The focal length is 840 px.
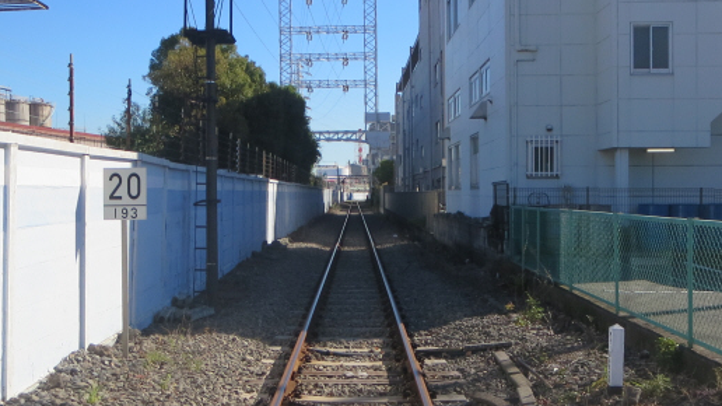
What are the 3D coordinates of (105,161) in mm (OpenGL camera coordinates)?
(-3183, 514, -10331)

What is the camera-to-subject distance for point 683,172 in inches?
886

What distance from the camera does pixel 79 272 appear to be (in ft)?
30.6

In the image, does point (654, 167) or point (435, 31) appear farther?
point (435, 31)

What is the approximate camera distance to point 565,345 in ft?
34.0

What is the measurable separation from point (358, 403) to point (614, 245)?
457cm

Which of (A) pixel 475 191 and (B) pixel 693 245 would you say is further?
(A) pixel 475 191

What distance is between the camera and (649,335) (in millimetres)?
9176

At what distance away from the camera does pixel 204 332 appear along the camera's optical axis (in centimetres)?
1167

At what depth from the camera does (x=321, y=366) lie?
31.6 feet

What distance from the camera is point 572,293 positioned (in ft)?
41.2

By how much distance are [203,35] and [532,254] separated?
726cm

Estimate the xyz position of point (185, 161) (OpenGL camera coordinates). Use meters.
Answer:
(-3.35, 0.79, -15.88)

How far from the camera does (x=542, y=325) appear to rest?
39.3 feet

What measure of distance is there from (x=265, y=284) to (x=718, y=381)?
38.4 feet

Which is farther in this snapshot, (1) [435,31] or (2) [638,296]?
(1) [435,31]

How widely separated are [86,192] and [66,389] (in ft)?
8.21

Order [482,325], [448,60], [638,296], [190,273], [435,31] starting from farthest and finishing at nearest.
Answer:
1. [435,31]
2. [448,60]
3. [190,273]
4. [482,325]
5. [638,296]

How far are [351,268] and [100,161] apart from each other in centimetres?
1314

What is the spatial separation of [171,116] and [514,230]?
1598 centimetres

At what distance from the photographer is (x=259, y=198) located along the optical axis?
84.6 ft

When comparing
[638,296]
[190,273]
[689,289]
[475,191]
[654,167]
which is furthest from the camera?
[475,191]

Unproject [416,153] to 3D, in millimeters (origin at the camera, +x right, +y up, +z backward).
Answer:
(3566, 3228, -55104)
